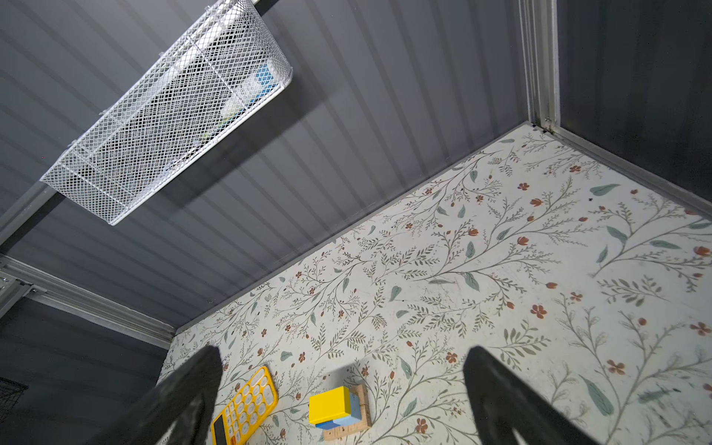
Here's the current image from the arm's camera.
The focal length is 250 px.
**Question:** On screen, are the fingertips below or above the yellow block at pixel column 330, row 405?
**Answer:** Above.

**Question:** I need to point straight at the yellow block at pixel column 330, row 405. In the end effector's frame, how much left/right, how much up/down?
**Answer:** 1.6 centimeters to the left, 28.9 centimeters down.

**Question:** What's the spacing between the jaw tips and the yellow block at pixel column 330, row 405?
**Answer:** Approximately 32.0 centimeters.

